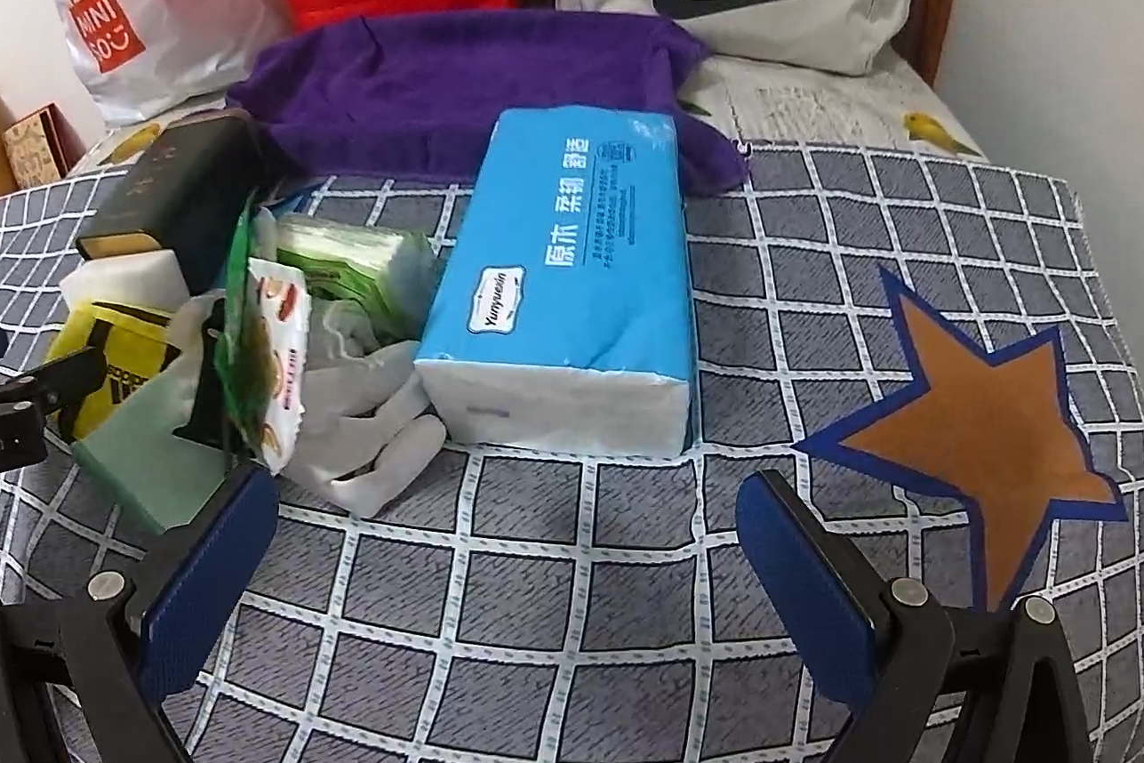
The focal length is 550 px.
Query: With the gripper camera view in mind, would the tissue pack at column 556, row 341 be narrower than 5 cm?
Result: nope
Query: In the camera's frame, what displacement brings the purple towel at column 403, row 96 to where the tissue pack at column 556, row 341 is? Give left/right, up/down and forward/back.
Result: 9.5 cm to the right, 17.8 cm down, 23.2 cm back
